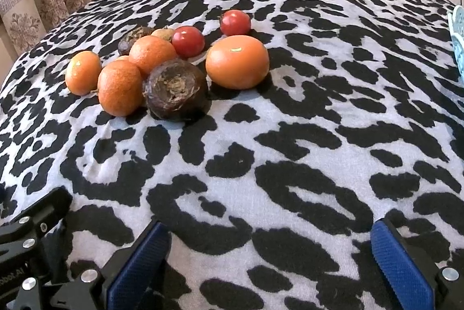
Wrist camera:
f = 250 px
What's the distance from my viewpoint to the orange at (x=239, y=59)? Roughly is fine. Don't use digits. six inches
